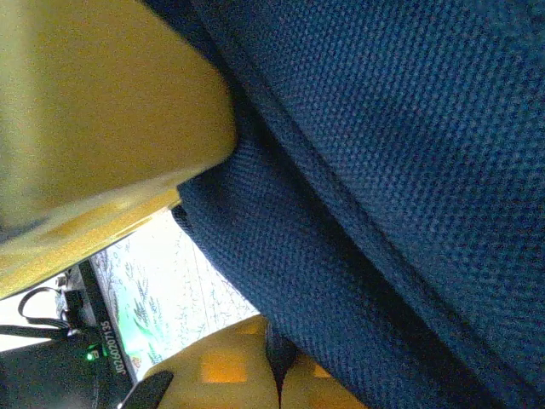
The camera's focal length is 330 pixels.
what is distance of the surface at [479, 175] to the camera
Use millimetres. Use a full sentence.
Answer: Looking through the camera, the surface at [479, 175] is about 51 millimetres away.
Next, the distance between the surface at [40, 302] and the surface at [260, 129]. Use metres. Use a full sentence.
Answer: The surface at [260, 129] lies at a distance from the surface at [40, 302] of about 0.347 metres.
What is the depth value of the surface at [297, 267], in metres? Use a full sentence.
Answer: The surface at [297, 267] sits 0.062 metres from the camera.
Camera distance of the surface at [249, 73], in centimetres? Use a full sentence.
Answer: Relative to the camera, the surface at [249, 73] sits at a depth of 6.3 centimetres.
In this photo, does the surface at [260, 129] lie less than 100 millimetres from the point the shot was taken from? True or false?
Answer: true
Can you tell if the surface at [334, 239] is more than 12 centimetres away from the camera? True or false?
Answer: false
